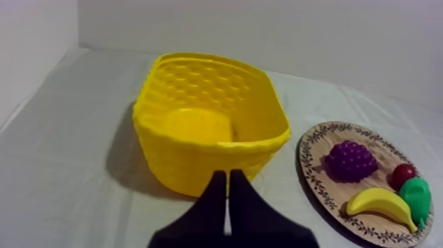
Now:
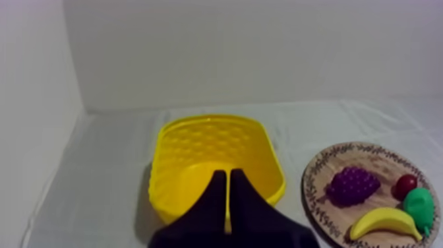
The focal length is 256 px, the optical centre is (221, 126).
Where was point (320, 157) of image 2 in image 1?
[317, 129]
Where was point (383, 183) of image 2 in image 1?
[379, 168]
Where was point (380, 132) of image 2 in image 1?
[378, 123]
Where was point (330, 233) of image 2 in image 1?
[325, 203]
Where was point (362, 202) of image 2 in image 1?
[357, 182]
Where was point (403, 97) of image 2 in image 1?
[402, 100]
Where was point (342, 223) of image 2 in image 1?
[337, 197]
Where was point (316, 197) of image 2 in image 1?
[311, 165]
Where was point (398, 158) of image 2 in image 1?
[395, 150]
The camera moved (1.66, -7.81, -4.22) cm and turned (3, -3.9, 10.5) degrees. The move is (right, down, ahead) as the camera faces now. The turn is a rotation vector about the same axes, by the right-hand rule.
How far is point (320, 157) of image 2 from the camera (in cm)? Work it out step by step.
Same point in image 1: (317, 129)
Lens distortion: too large to triangulate
Depth ≈ 53.8 cm
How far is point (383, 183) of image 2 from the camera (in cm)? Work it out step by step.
Same point in image 1: (379, 168)
Lens distortion: too large to triangulate
Depth ≈ 47.1 cm
